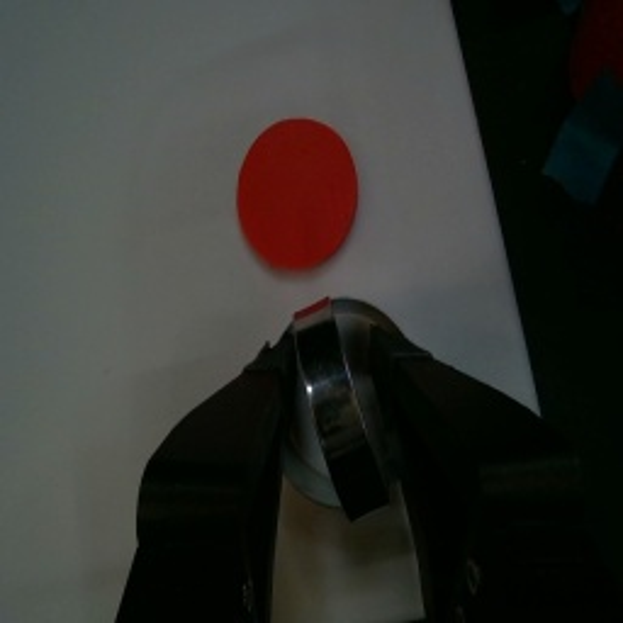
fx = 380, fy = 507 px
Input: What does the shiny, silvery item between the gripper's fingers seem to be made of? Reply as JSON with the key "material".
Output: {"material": "metal"}
Input: What's the camera's distance to the point at (512,247) in millimetres?
Output: 147mm
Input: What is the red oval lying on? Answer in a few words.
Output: A flat white surface
Input: camera to the white cutting board at (147,220) distance pls
In millimetres, please.
Output: 163mm
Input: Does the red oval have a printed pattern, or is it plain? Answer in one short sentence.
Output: The red oval is plain, with no printed pattern on it.
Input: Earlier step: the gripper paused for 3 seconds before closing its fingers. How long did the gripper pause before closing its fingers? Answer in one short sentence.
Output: The gripper paused for 3 seconds.
Input: What depth would a depth sensor at the camera report for the point at (225,193) in millimetres?
Output: 160mm
